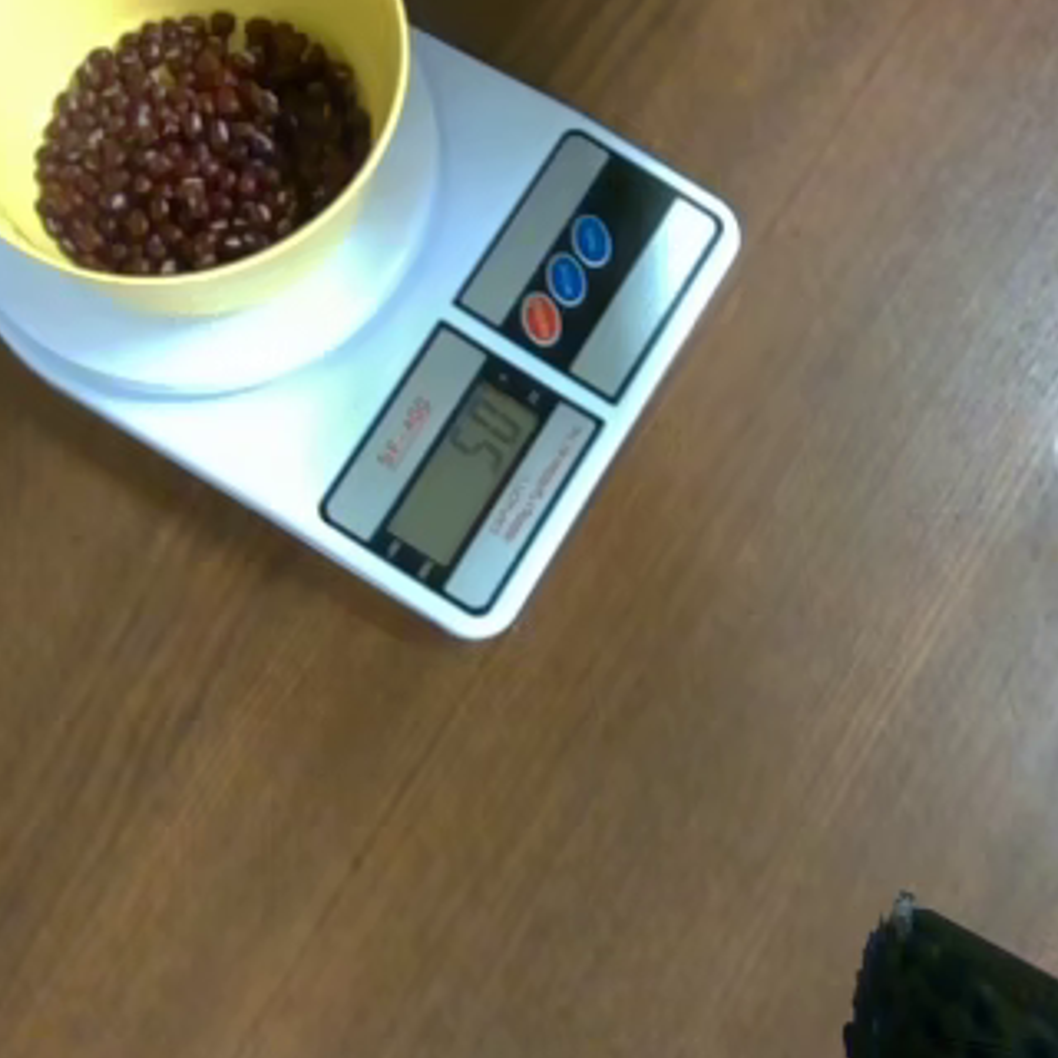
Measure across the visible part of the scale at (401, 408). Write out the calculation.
Physical size ≈ 15.2 cm
Edge pixels: (196, 472), (456, 50)
Apparent size = √((456 - 196)² + (472 - 50)²) = 496 px
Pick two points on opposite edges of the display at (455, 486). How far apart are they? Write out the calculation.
Physical size ≈ 5.1 cm
Edge pixels: (417, 547), (511, 399)
Apparent size = √((511 - 417)² + (547 - 399)²) = 175 px
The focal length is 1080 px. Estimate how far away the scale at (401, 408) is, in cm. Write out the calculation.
Distance = focal length · physical size / apparent size = 1080 · 15.2 / 496 = 33.1 cm
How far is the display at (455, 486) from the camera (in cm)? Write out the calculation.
Distance = focal length · physical size / apparent size = 1080 · 5.1 / 175 = 31.5 cm
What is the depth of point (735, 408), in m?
0.323
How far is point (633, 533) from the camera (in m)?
0.317
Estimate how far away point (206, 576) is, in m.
0.320
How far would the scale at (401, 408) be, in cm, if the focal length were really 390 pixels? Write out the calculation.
Distance = focal length · physical size / apparent size = 390 · 15.2 / 496 = 12.0 cm
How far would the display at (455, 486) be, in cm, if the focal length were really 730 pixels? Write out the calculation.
Distance = focal length · physical size / apparent size = 730 · 5.1 / 175 = 21.3 cm
